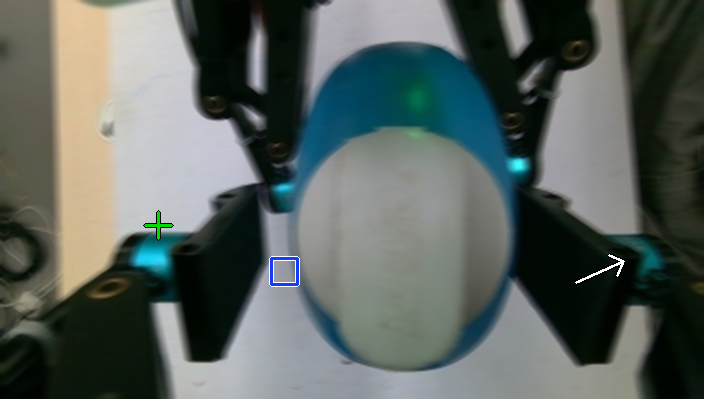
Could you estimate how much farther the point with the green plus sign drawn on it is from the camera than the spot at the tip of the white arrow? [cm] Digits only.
31.1
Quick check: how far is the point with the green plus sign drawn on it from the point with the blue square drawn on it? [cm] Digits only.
14.5
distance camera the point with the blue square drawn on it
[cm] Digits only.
34.9
